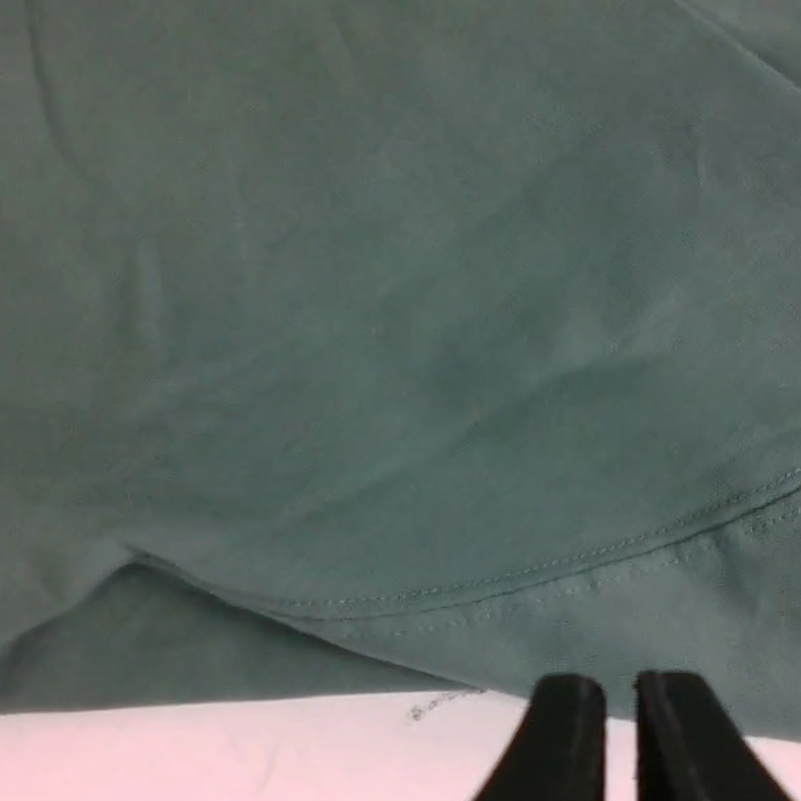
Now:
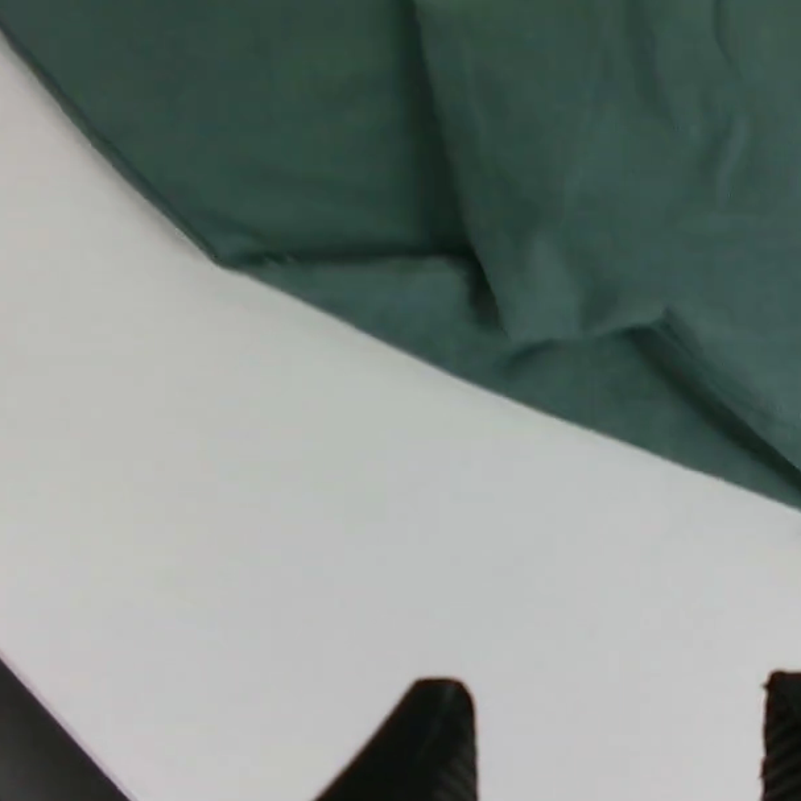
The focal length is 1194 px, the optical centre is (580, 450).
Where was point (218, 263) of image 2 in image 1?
out of view
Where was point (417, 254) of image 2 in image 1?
out of view
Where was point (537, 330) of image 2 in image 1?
out of view
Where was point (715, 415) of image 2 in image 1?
[267, 626]
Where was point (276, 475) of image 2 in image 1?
out of view
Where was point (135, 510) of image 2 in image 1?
out of view
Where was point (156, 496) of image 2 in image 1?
out of view
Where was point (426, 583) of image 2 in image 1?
out of view
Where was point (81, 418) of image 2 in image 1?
out of view
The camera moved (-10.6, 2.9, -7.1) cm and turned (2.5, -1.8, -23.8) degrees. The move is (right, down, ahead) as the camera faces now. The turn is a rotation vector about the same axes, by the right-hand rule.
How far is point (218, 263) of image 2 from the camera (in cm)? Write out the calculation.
In image 1: out of view, so can't triangulate
Depth by eye ~ 32.8 cm
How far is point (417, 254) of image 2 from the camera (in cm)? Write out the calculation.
In image 1: out of view, so can't triangulate
Depth by eye ~ 32.8 cm
